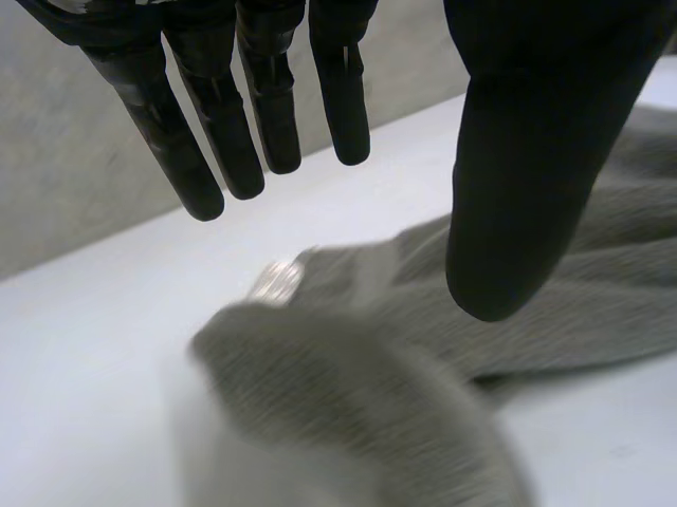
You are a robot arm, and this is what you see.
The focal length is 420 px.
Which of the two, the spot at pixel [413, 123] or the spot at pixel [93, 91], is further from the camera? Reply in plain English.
The spot at pixel [413, 123], it's more distant.
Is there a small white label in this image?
yes
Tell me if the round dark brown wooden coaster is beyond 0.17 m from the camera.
I can't tell, because I don't see any round dark brown wooden coaster.
